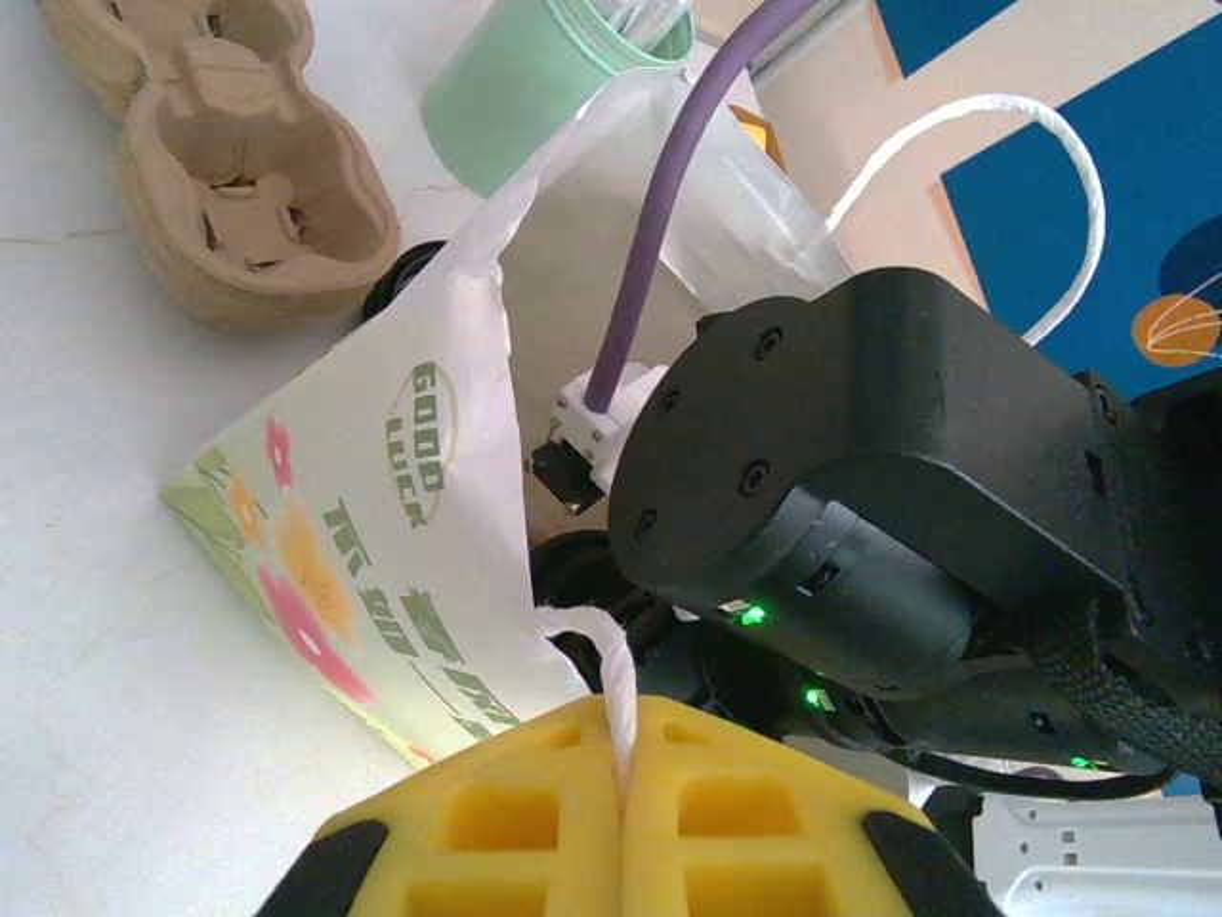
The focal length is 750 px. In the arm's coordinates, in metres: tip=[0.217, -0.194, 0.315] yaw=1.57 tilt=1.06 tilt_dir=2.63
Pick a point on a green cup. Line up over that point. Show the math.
Green cup: at (537, 58)
Where the gripper would land: (145, 779)
Offset right in the picture ~ 0.095 m
Offset up in the picture ~ 0.378 m
Picture right, in the arm's axes = (cos(yaw), sin(yaw)) = (cos(1.57), sin(1.57)) = (0.001, 1.000)
Picture up, in the arm's axes = (-sin(yaw), cos(yaw)) = (-1.000, 0.001)
Move = offset right * picture right + offset up * picture up = 0.095 * (0.001, 1.000) + 0.378 * (-1.000, 0.001) = (-0.378, 0.095) m
New position = tip + move = (0.217, -0.194) + (-0.378, 0.095) = (-0.161, -0.099) m
Length of the move = sqrt((-0.378)**2 + 0.095**2) = 0.390 m
Lined up before moving (within 0.02 m)? 0.390 >= 0.02, so no
